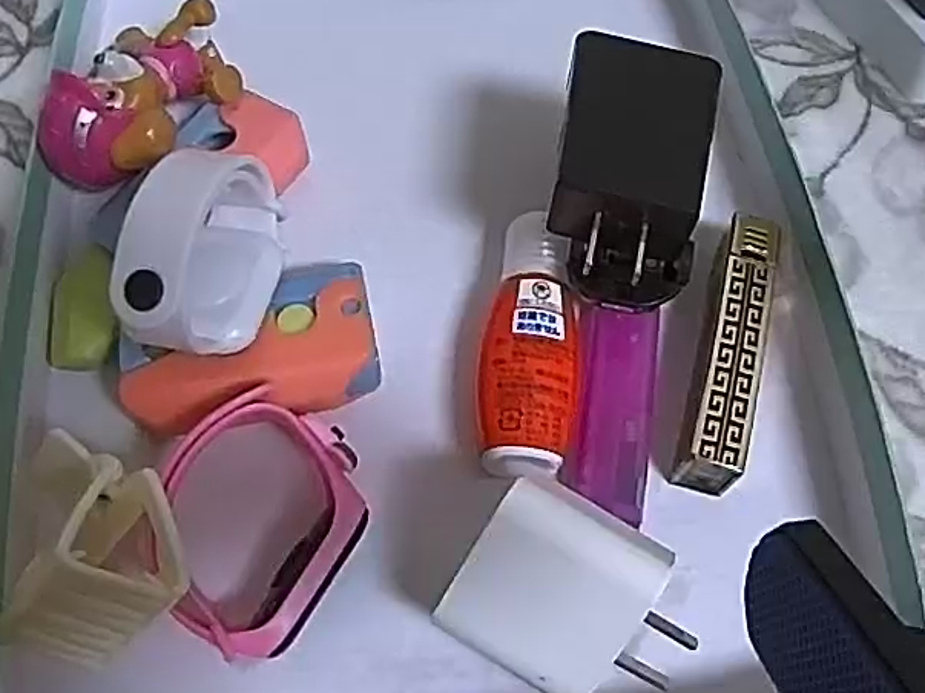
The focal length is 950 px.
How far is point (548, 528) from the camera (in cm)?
19.7
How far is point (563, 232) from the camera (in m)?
0.246
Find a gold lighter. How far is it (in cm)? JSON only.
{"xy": [732, 376], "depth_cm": 23.1}
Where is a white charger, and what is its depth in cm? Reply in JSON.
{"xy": [562, 609], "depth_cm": 19.3}
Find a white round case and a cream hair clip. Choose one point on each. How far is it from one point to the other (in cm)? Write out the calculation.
White round case: at (203, 273), depth ≈ 22.7 cm
Cream hair clip: at (89, 552), depth ≈ 21.0 cm
Offset in the image plane ≈ 7.1 cm
Depth offset = 22.7 - 21.0 = 1.7 cm
Total distance = √(offset in the image plane² + depth offset²) = √(7.1² + 1.7²) = 7.3 cm
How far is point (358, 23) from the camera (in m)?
0.337
